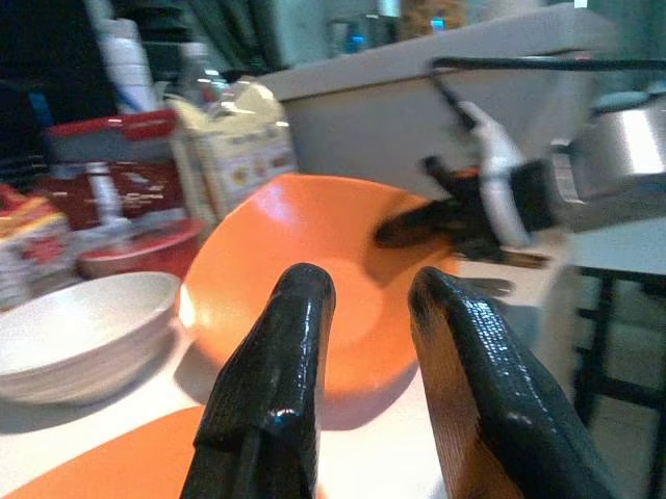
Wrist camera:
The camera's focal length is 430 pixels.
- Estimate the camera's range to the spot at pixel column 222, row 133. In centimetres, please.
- 50.4 cm from the camera.
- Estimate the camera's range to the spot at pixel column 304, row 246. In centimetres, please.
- 36.6 cm from the camera.
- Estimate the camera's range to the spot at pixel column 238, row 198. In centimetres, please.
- 51.6 cm from the camera.
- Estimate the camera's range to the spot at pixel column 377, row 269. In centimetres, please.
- 34.4 cm from the camera.
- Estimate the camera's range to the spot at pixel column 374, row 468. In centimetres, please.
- 22.9 cm from the camera.
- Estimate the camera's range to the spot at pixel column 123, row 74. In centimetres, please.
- 64.6 cm from the camera.
